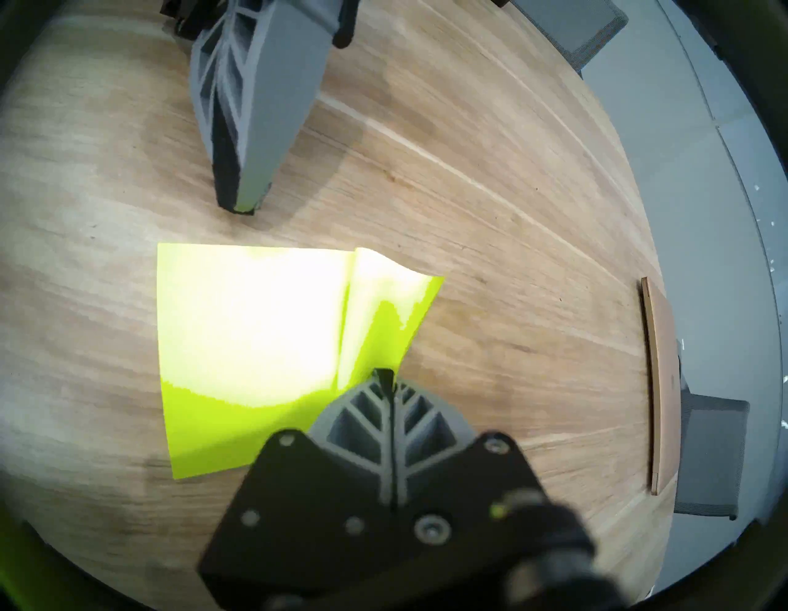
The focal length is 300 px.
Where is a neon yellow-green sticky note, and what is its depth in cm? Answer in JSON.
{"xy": [269, 332], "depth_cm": 11.0}
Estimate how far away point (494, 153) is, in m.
0.23
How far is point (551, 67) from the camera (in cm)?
41.7
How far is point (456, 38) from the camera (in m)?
0.25
